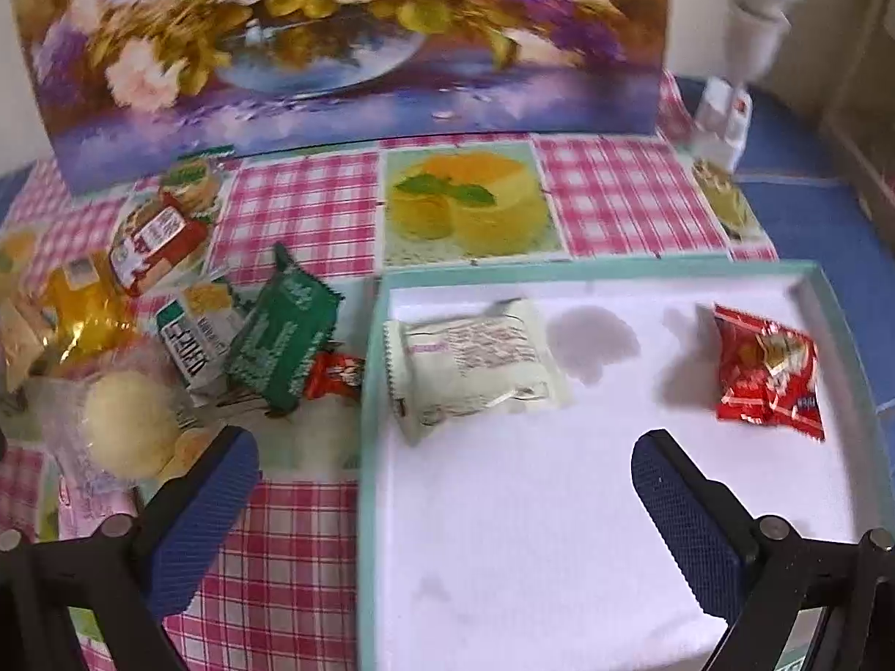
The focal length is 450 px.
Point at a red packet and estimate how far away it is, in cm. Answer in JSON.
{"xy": [767, 368], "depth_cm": 18.5}
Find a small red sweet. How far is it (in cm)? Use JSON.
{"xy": [335, 372], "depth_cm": 22.9}
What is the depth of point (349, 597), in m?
0.179
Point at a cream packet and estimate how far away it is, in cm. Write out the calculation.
Location: (474, 361)
Edges: (390, 387), (547, 348)
Size in the image = sqrt((547 - 390)^2 + (387 - 348)^2) = 162 px
Real size: about 8.8 cm
Distance = focal length * real size / size in the image = 450 * 8.8 / 162 = 24.4 cm
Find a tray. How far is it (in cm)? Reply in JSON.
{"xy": [369, 442], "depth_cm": 20.1}
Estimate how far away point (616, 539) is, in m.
0.185
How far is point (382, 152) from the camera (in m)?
0.347
